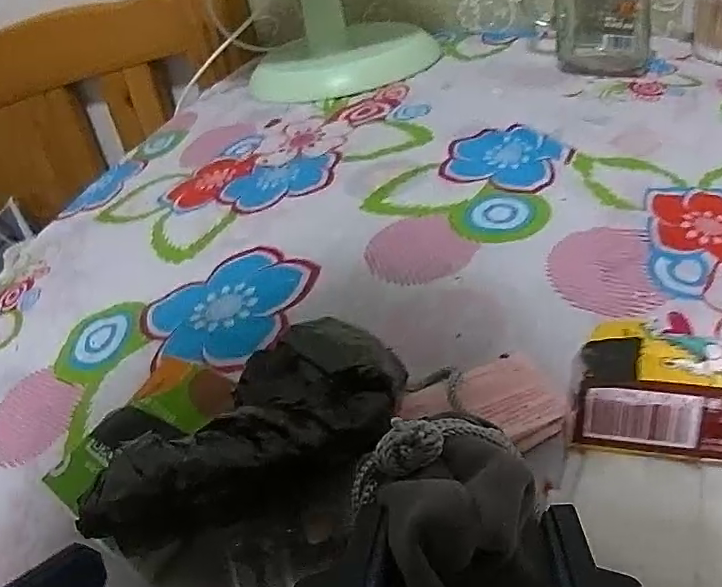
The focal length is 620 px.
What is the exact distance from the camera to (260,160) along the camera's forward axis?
0.406m

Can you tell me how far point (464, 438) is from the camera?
0.119 meters

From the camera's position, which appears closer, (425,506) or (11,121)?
(425,506)

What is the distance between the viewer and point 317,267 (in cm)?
28.8

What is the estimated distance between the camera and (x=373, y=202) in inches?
12.85

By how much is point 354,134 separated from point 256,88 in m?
0.160

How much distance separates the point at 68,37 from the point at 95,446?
69.9cm

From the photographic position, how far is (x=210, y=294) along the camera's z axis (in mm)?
292

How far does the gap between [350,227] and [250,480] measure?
179 millimetres

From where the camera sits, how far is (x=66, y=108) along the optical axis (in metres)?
0.774

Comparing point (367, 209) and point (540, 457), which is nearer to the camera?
point (540, 457)

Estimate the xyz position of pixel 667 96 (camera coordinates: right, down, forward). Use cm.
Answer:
(21.0, -14.7, 38.5)

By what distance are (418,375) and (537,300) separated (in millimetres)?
59

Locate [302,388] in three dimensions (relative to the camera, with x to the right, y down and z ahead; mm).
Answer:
(-17, 26, 170)

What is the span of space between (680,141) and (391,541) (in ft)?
1.052

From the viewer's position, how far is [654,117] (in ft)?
1.175

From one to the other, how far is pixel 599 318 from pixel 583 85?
0.869ft

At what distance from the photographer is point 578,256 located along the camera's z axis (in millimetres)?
255

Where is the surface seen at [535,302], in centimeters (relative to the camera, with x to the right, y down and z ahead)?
(6.9, 0.3, 23.8)

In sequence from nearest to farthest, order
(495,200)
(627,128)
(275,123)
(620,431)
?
(620,431) → (495,200) → (627,128) → (275,123)

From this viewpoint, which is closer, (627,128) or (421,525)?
(421,525)

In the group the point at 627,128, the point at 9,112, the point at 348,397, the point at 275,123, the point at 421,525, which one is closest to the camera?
the point at 421,525

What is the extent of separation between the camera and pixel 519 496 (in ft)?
0.343
